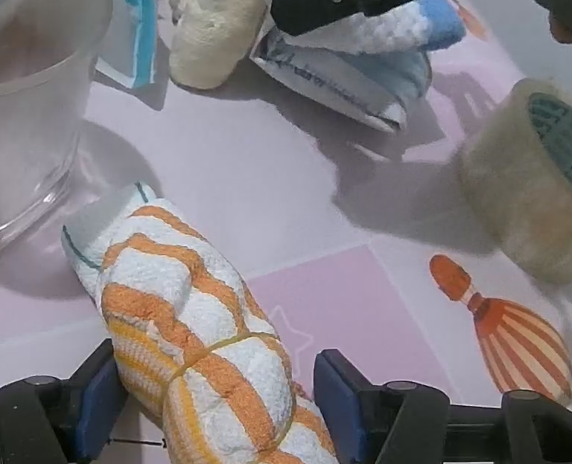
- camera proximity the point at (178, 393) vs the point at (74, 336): The point at (178, 393)
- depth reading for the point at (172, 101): 24.8 cm
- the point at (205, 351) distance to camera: 12.5 cm
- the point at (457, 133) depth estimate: 33.1 cm
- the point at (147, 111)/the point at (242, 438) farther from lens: The point at (147, 111)
